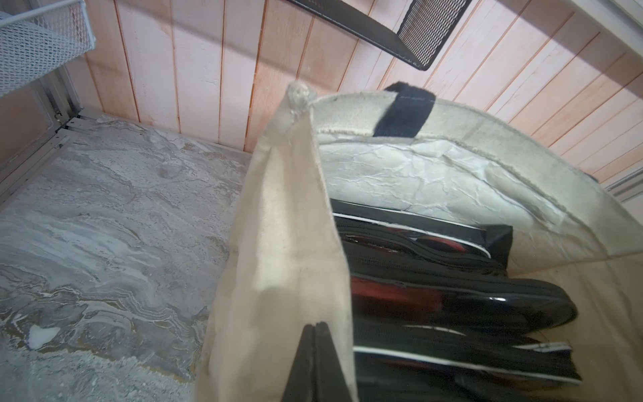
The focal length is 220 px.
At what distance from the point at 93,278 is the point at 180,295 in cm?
8.8

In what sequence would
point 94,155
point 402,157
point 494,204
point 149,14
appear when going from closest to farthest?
point 402,157 → point 494,204 → point 149,14 → point 94,155

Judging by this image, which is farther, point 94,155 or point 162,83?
point 162,83

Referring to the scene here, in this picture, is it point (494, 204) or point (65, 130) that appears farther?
point (65, 130)

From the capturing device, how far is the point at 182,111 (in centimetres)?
39.4

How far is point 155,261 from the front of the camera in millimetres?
272

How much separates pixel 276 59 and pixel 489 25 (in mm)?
315

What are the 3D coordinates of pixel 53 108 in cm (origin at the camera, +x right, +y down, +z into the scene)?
(-39.3, -13.5, 33.5)

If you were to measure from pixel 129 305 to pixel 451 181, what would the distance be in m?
0.338

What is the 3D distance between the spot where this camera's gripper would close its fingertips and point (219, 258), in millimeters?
243

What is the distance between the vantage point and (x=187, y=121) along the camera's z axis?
1.336 feet

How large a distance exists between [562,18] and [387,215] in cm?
39.4

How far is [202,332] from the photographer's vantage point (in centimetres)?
24.7

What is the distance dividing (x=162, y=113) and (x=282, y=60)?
231 mm

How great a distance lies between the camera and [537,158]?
0.148 m

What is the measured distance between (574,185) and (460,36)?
0.289 meters

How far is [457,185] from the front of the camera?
189mm

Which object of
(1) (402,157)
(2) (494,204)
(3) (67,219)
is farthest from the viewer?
(3) (67,219)

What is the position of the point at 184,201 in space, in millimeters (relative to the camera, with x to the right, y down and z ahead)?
(-195, -5, 332)

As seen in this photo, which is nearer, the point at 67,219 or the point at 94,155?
the point at 67,219

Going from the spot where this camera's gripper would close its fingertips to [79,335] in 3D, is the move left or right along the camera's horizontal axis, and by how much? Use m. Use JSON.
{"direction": "left", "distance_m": 0.225}

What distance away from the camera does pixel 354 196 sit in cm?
21.7

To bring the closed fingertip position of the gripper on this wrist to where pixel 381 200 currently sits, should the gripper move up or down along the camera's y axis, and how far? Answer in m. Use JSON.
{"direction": "up", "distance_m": 0.054}

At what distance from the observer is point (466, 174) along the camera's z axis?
0.583 feet

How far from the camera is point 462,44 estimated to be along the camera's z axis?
1.116 feet

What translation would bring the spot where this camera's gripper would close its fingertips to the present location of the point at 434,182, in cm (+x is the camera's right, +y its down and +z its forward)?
(10.0, -6.8, 9.7)

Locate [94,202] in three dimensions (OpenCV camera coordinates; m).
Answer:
(-0.285, -0.002, 0.288)
